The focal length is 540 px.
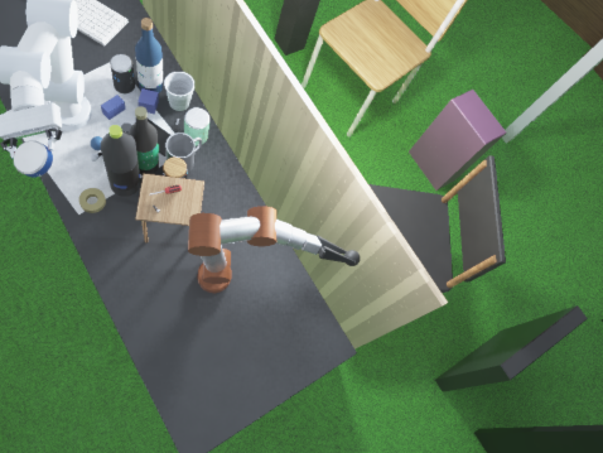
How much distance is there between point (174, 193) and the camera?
141.7 centimetres

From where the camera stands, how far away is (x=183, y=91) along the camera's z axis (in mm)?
1736

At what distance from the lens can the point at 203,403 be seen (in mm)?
1447

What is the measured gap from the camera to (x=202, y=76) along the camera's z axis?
2287 millimetres

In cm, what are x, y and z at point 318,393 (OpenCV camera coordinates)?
(7.6, 73.4, 243.3)

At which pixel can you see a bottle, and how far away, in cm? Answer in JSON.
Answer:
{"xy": [120, 162], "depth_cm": 139.5}

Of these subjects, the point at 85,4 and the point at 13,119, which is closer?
the point at 13,119

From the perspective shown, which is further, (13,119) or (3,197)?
(3,197)

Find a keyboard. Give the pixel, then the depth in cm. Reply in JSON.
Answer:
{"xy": [90, 9], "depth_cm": 178.1}

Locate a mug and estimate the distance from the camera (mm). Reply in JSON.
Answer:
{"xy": [183, 148], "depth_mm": 1660}

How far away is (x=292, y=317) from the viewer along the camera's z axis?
157.7cm

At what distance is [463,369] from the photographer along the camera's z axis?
7.831 ft

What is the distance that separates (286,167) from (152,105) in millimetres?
525

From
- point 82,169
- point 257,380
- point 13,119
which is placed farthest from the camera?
point 82,169

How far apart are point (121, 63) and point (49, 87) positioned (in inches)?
9.16

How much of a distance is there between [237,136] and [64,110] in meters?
0.803

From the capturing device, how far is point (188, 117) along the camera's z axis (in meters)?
1.608

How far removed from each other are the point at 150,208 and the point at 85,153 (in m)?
0.389

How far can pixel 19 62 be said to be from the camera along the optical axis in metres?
1.309

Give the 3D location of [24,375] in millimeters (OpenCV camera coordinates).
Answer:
(-1113, 598, 2210)
